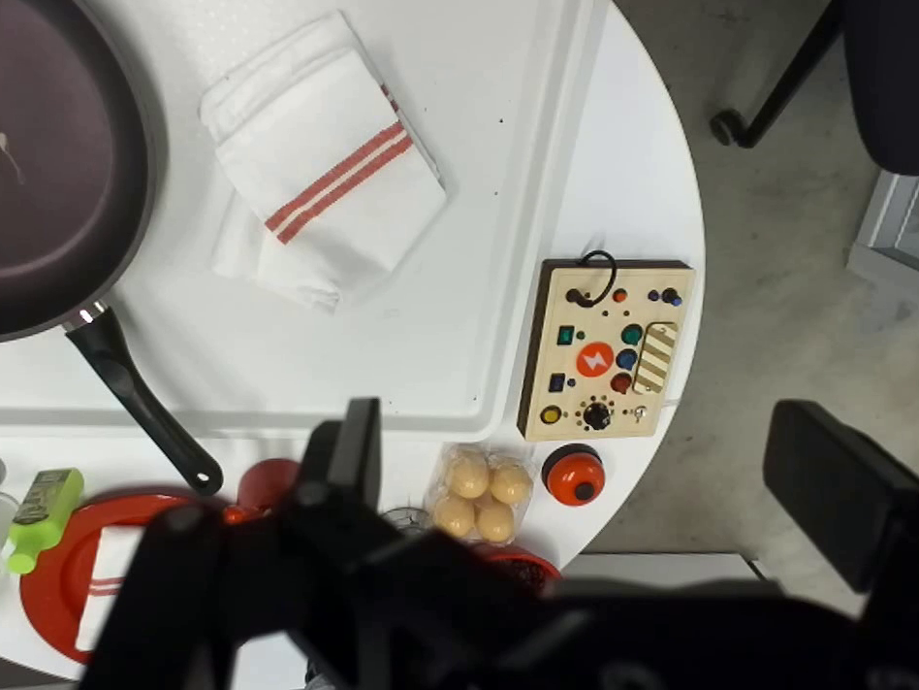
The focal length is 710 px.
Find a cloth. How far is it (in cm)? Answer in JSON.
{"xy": [331, 169], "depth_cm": 57.8}
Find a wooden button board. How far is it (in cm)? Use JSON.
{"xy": [602, 346], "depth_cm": 71.4}
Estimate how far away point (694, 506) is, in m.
1.979
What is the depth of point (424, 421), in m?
0.738
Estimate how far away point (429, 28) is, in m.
0.569
